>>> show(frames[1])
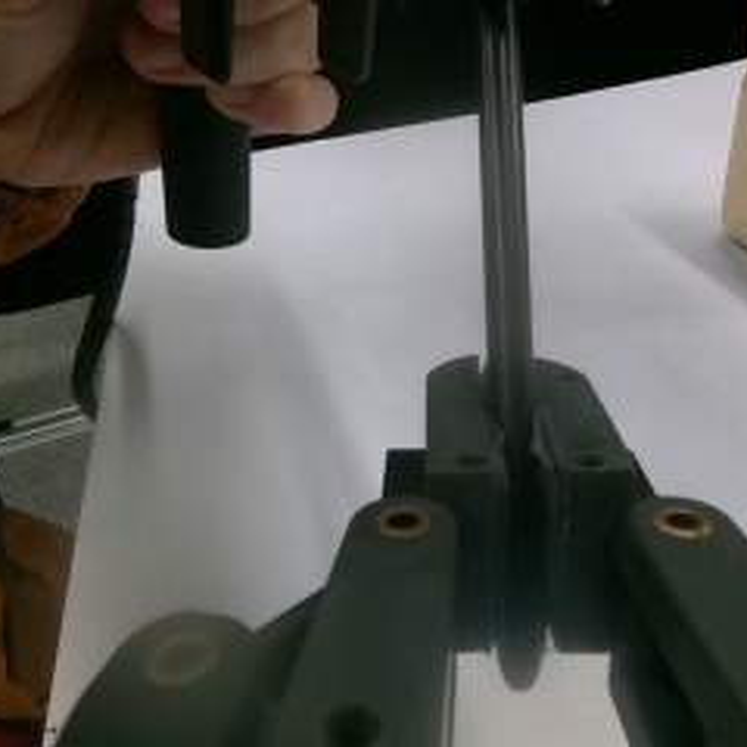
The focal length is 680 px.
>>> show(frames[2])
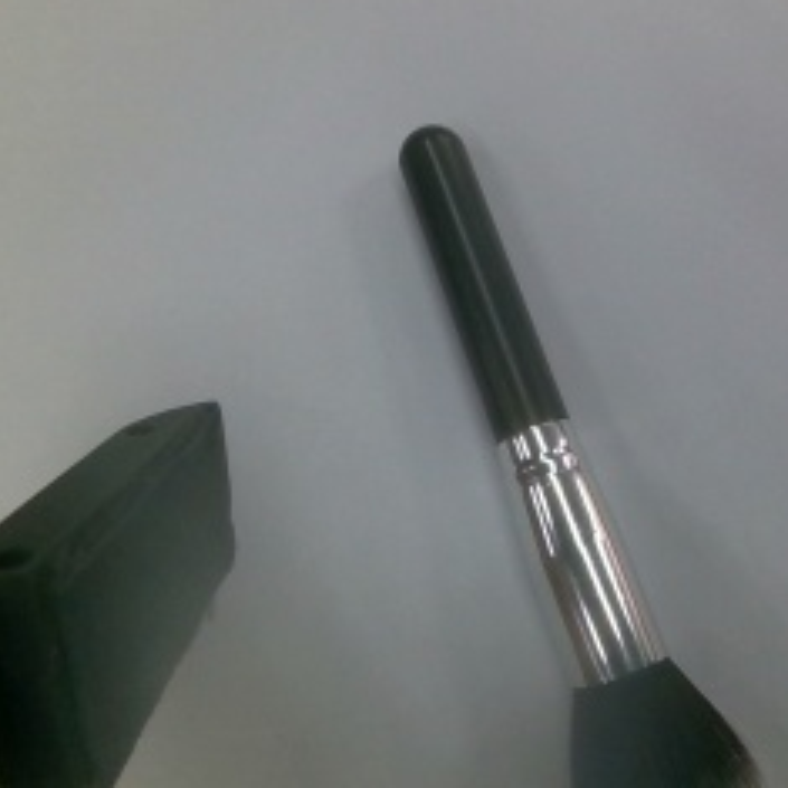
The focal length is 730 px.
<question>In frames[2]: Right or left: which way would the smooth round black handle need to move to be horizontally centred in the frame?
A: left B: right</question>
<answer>A</answer>
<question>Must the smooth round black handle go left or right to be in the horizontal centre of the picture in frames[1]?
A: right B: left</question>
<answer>A</answer>
